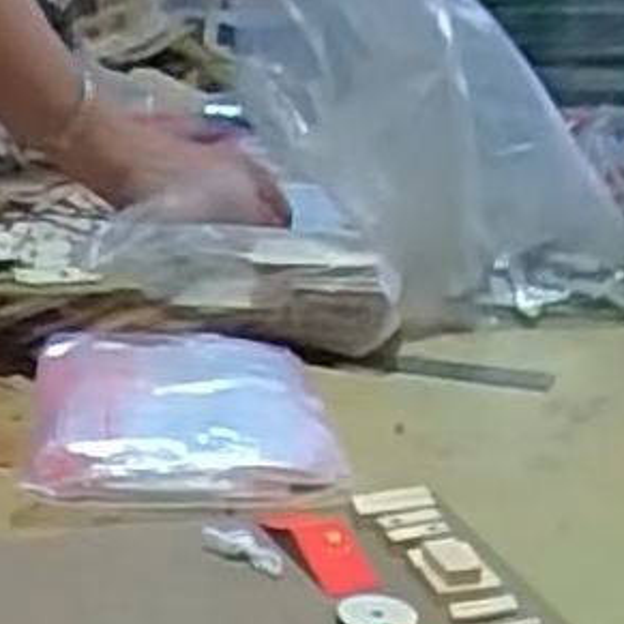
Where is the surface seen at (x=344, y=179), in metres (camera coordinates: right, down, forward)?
(0.025, -0.108, 1.177)

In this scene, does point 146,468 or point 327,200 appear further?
point 327,200

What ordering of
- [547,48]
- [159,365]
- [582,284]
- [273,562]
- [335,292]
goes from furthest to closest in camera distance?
[547,48]
[582,284]
[335,292]
[159,365]
[273,562]

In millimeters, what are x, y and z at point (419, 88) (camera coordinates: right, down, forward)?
(79, -167, 1091)

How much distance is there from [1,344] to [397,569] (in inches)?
16.06

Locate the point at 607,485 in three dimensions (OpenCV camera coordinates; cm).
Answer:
(16.5, 9.8, 80.5)

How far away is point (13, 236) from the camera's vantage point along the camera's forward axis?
1305 millimetres

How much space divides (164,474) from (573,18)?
4.885ft

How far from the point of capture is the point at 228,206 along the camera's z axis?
113.4cm

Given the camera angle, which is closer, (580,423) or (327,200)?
(580,423)

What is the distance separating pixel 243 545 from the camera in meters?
0.694

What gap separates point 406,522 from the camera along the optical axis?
72.2 cm

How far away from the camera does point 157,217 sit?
105.9 centimetres

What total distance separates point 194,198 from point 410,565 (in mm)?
514

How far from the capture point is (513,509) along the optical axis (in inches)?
30.47

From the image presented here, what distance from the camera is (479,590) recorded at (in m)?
0.652

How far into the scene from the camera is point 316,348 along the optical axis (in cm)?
101.1

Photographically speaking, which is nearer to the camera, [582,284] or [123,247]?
[123,247]

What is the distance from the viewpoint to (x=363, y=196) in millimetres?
1195

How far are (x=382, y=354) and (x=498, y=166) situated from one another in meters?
0.244

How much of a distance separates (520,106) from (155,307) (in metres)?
0.358

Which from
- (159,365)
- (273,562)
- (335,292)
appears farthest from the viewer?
(335,292)

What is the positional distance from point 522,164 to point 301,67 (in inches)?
9.31
